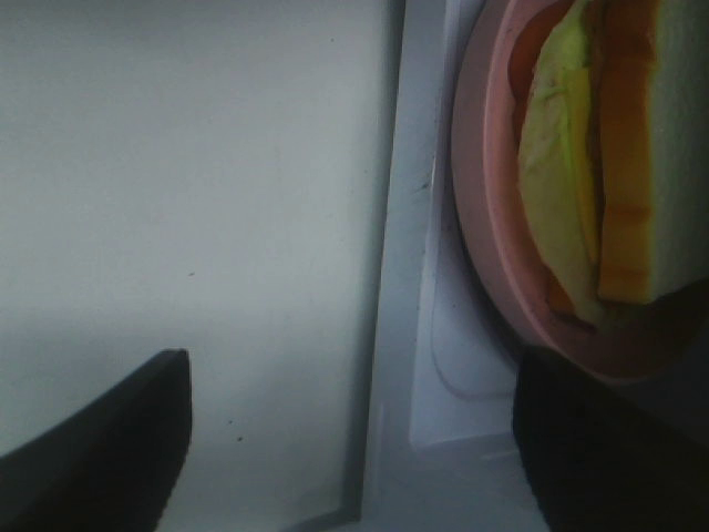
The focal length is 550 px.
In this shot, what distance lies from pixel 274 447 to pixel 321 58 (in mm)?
173

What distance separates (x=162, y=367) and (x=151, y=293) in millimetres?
117

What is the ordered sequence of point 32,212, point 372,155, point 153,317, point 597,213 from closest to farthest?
point 32,212 < point 153,317 < point 597,213 < point 372,155

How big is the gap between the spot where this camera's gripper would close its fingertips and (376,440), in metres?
0.094

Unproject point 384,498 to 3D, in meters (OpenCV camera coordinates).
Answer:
(0.011, 0.091, 0.200)

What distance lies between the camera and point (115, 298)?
0.677ft

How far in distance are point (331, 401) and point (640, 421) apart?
18.5cm

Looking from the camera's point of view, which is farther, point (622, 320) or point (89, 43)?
point (622, 320)

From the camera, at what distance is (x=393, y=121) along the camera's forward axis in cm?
27.0

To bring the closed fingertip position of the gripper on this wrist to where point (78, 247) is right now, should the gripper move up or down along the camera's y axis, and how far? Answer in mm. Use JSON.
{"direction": "up", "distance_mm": 30}

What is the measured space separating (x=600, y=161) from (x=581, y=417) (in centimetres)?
17.2

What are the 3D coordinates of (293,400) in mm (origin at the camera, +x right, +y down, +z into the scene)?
(-27, 70, 247)

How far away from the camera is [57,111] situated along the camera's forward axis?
195mm

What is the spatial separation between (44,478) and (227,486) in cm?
17.7

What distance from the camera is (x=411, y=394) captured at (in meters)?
0.197

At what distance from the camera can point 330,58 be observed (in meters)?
0.250

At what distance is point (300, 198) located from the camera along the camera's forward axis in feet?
0.805

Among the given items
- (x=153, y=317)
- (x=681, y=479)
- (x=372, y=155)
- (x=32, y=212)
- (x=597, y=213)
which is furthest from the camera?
(x=372, y=155)

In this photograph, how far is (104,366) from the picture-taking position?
0.204 m

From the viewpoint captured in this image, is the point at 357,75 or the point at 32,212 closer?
the point at 32,212

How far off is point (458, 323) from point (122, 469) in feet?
0.586

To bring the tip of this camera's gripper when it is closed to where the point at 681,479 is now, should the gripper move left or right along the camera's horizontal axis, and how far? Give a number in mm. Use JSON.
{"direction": "right", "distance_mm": 41}

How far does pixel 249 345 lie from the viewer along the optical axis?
23.5 centimetres

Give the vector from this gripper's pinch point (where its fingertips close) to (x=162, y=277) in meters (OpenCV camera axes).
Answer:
(-0.075, -0.018, 0.094)

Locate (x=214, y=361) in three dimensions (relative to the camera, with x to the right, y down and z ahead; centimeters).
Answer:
(-5.7, 4.8, 22.7)

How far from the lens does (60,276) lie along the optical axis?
7.74 inches
